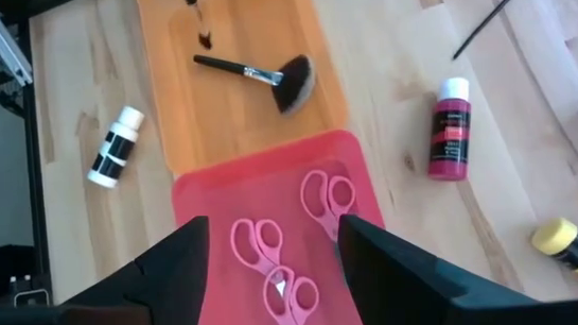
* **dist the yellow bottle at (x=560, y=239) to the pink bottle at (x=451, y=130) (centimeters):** 12.6
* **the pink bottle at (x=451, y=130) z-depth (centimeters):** 32.5
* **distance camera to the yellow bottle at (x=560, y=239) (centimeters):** 29.0
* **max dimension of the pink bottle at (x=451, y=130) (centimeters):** 10.2
